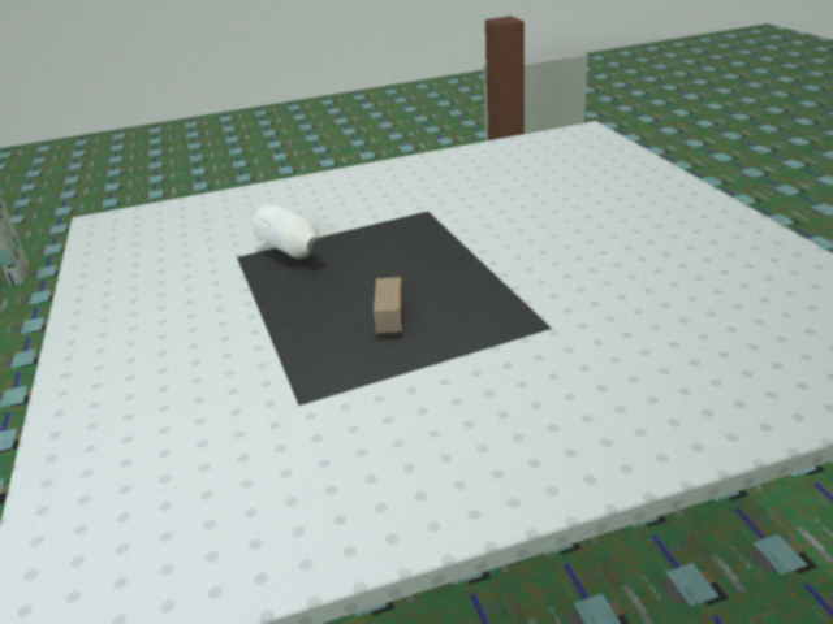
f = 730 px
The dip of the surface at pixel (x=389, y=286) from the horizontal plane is 0 degrees.
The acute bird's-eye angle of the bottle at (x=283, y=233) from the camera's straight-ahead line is 40 degrees.
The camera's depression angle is 32 degrees.
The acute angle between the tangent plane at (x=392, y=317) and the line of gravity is 1 degree.
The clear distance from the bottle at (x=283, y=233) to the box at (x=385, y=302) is 6.4 inches.
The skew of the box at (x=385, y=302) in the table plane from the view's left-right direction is 90 degrees.
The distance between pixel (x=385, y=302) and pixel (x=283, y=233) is 11.2 inches.
